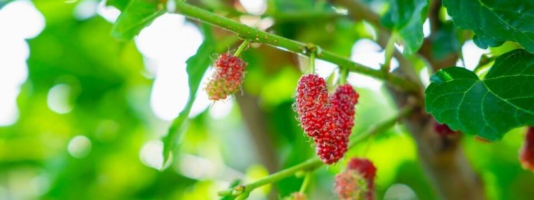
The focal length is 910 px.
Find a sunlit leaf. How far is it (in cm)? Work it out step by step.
Pixel: (194, 85)
Edge pixels: (163, 162), (211, 29)
Size in pixels = sqrt((211 - 163)**2 + (162 - 29)**2) = 141 px
Actual size ~ 5.3 cm
Distance from the camera = focal length * actual size / size in pixels = 910 * 5.3 / 141 = 34.2 cm
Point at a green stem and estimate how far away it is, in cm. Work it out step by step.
Pixel: (277, 175)
Edge pixels: (219, 194), (320, 160)
Size in pixels = sqrt((320 - 219)**2 + (194 - 160)**2) = 107 px
Actual size ~ 3.6 cm
Distance from the camera = focal length * actual size / size in pixels = 910 * 3.6 / 107 = 30.6 cm
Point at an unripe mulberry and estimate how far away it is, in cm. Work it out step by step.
Pixel: (225, 77)
Edge pixels: (212, 99), (236, 57)
Size in pixels = sqrt((236 - 212)**2 + (99 - 57)**2) = 48 px
Actual size ~ 1.5 cm
Distance from the camera = focal length * actual size / size in pixels = 910 * 1.5 / 48 = 28.4 cm
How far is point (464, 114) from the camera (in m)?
0.280
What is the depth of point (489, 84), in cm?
28.3
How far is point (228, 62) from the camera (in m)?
0.279
